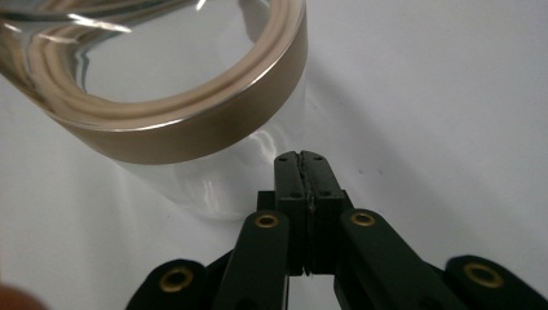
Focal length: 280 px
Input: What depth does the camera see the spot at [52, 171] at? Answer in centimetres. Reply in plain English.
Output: Relative to the camera, the spot at [52, 171] sits at a depth of 16.5 cm.
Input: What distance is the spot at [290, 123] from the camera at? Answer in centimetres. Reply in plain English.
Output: The distance from the camera to the spot at [290, 123] comes out to 16.4 cm.
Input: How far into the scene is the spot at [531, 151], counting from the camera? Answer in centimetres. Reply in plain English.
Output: The distance from the camera to the spot at [531, 151] is 14.7 cm.
